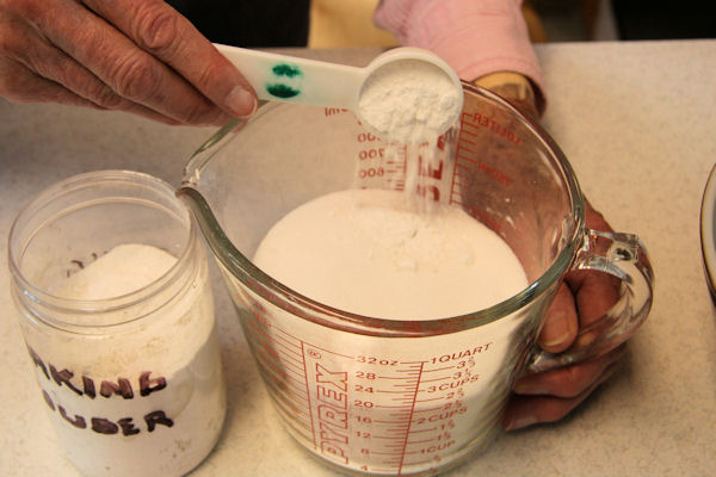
The pyrex measuring cup handle at (623, 309) less wide than 50 millimeters?
(A) Yes
(B) No
Answer:
A
Checking: how far is the pyrex measuring cup handle at (623, 309) from the jar rim at (94, 303)?
(A) 212 millimeters
(B) 120 millimeters
Answer:
A
The jar rim: how wide?
(A) 35 millimeters
(B) 74 millimeters
Answer:
B
What is the depth value of the jar rim?
(A) 225 millimeters
(B) 126 millimeters
(C) 714 millimeters
(D) 401 millimeters
Answer:
D
